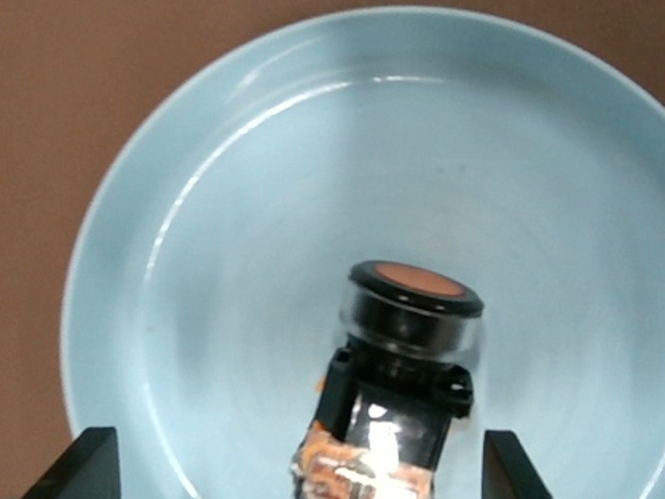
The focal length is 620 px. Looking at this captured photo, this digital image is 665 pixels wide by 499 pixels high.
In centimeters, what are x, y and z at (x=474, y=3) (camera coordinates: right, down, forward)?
(3.9, -6.8, 16.8)

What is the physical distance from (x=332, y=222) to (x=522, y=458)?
0.078 m

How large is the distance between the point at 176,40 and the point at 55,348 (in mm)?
104

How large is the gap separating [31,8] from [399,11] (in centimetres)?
11.6

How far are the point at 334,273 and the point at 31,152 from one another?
0.339 feet

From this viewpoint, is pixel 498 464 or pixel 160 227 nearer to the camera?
pixel 498 464

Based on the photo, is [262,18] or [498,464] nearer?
[498,464]

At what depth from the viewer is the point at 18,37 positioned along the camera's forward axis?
190 mm

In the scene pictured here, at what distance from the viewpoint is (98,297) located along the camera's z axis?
0.584 feet

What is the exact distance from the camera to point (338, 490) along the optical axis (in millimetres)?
152

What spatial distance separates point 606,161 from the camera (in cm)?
15.7

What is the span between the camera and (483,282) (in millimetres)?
169

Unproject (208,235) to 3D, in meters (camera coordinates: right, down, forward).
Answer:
(-0.036, -0.004, 0.179)

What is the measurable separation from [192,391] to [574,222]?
119 millimetres

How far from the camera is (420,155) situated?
167 mm

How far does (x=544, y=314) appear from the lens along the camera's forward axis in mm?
167

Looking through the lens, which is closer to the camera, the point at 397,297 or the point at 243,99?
the point at 397,297

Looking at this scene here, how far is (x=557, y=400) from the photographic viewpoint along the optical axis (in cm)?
16.9

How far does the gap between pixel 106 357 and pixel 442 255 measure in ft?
0.333

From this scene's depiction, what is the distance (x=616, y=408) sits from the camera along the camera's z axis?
0.548 feet

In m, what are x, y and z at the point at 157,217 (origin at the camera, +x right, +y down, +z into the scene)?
(-0.050, -0.009, 0.177)
